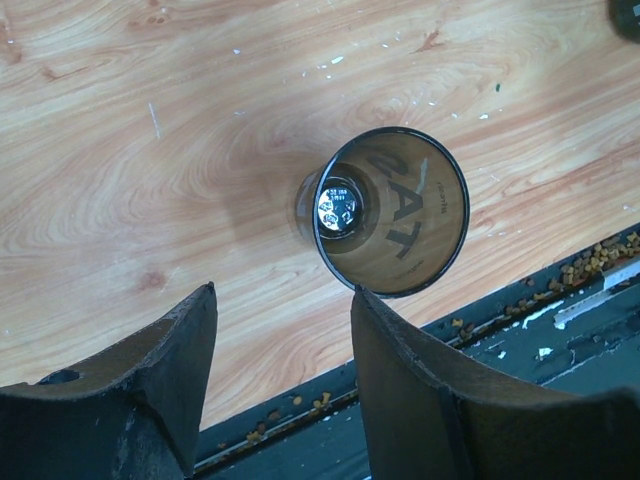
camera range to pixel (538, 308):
39.0 centimetres
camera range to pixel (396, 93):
32.1 centimetres
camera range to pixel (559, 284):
40.8 centimetres
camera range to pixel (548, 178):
37.1 centimetres
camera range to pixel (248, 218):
29.8 centimetres
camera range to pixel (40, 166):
25.5 centimetres
